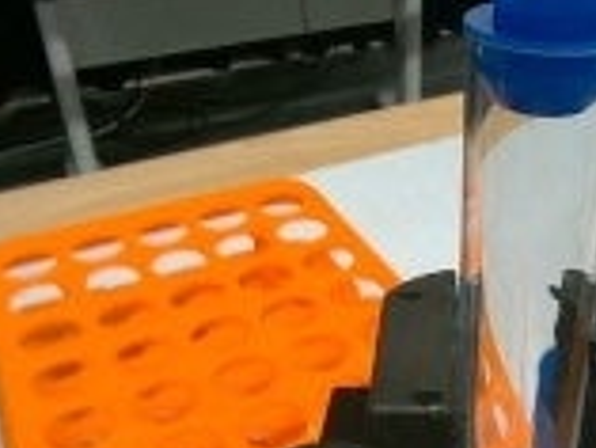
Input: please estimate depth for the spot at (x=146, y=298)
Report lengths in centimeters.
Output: Roughly 27.4 centimeters
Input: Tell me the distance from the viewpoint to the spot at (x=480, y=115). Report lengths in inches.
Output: Roughly 2.4 inches
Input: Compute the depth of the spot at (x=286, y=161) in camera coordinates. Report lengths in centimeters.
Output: Roughly 50.5 centimeters
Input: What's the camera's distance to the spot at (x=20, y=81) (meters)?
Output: Roughly 2.125 meters
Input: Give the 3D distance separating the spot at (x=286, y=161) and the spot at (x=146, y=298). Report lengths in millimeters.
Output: Roughly 243 millimeters
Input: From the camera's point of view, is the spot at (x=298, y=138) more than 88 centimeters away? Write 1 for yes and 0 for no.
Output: 0
